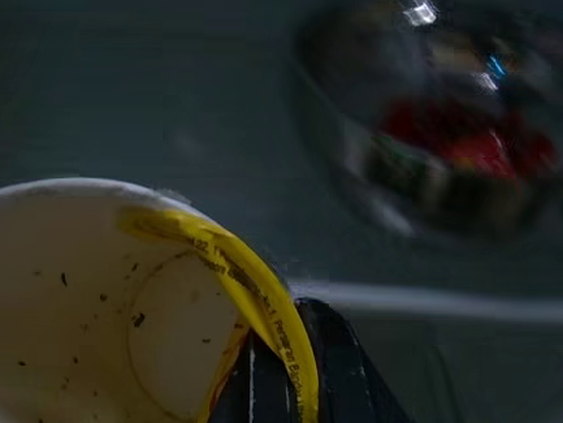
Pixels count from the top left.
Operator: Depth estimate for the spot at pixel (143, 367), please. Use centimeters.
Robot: 15.5 centimeters
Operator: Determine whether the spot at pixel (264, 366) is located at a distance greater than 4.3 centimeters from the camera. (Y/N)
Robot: Y
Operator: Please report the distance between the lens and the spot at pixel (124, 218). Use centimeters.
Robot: 9.4 centimeters
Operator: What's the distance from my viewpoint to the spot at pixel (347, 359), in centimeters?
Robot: 7.7 centimeters
